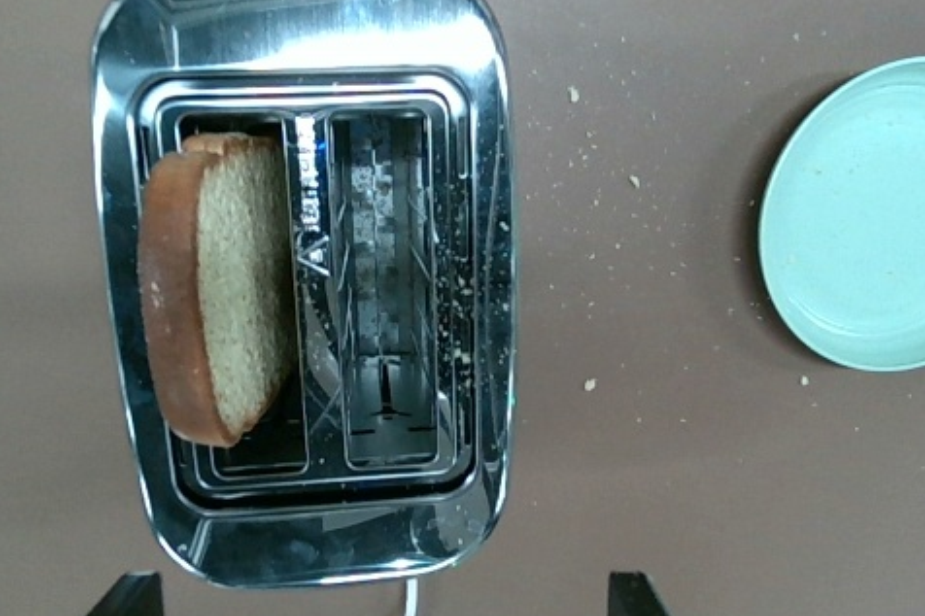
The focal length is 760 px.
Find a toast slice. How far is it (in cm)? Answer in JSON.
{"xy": [216, 232], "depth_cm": 24.7}
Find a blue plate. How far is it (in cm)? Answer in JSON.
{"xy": [906, 206], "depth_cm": 48.5}
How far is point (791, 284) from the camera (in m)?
0.488
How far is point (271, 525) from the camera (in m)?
0.298
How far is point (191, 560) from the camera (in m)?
0.298
